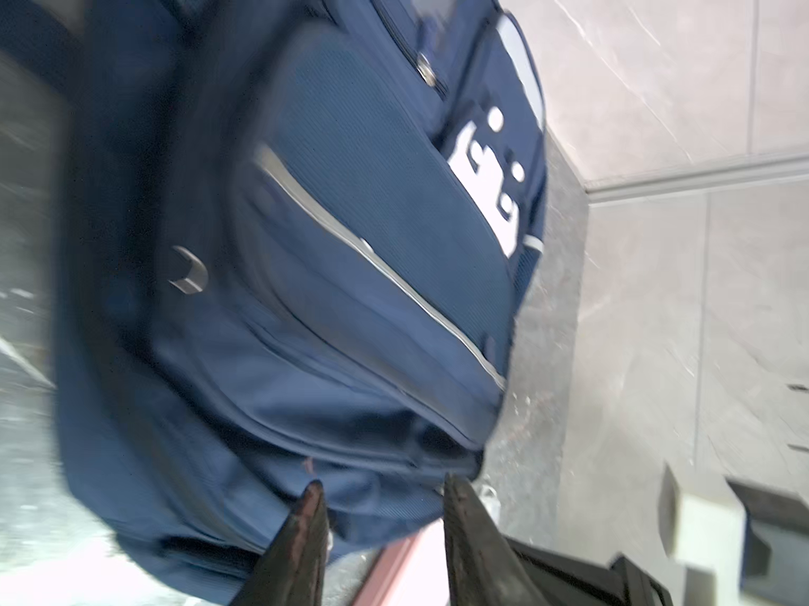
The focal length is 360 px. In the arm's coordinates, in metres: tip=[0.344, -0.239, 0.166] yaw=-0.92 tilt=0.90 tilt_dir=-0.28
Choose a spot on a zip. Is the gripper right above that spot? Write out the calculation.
Zip: at (419, 60)
Going straight down, the gripper lands at: (247, 434)
Error right in the image ≈ 0.110 m
Error up in the image ≈ 0.200 m
Image right, in the arm's axes = (cos(yaw), sin(yaw)) = (cos(-0.92), sin(-0.92)) = (0.606, -0.796)
Image up, in the arm's axes = (-sin(yaw), cos(yaw)) = (0.796, 0.606)
Move = error right × image right + error up × image up = 0.110 × (0.606, -0.796) + 0.200 × (0.796, 0.606) = (0.226, 0.034) m
New position = tip + move = (0.344, -0.239) + (0.226, 0.034) = (0.570, -0.205) m
Length of the move = √(0.226² + 0.034²) = 0.229 m
Lined up (within 0.02 m)? 0.229 ≥ 0.02, so no
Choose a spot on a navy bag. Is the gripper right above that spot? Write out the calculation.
Navy bag: at (302, 230)
Going straight down, the gripper lands at: (247, 434)
Error right in the image ≈ 0.022 m
Error up in the image ≈ 0.084 m
Image right, in the arm's axes = (cos(yaw), sin(yaw)) = (cos(-0.92), sin(-0.92)) = (0.606, -0.796)
Image up, in the arm's axes = (-sin(yaw), cos(yaw)) = (0.796, 0.606)
Move = error right × image right + error up × image up = 0.022 × (0.606, -0.796) + 0.084 × (0.796, 0.606) = (0.080, 0.033) m
New position = tip + move = (0.344, -0.239) + (0.080, 0.033) = (0.424, -0.206) m
Length of the move = √(0.080² + 0.033²) = 0.087 m
Lined up (within 0.02 m)? 0.087 ≥ 0.02, so no
